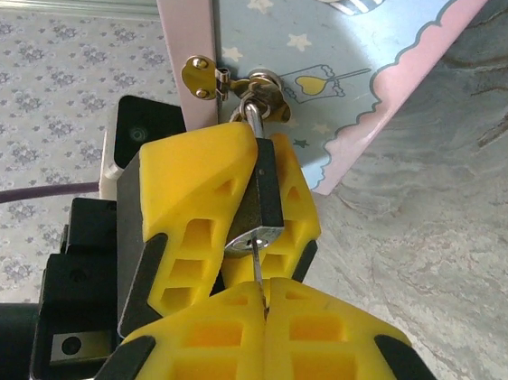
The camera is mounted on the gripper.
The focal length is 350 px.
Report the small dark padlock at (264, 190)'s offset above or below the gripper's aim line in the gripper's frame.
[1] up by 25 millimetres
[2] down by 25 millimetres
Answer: 1
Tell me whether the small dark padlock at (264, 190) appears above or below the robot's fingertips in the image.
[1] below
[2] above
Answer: 2
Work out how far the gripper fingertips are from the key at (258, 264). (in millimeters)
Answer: 10 millimetres
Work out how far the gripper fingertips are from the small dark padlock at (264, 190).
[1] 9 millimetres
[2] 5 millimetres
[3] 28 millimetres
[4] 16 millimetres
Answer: 3
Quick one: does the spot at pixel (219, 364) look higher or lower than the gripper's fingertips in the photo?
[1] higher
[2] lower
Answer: 2
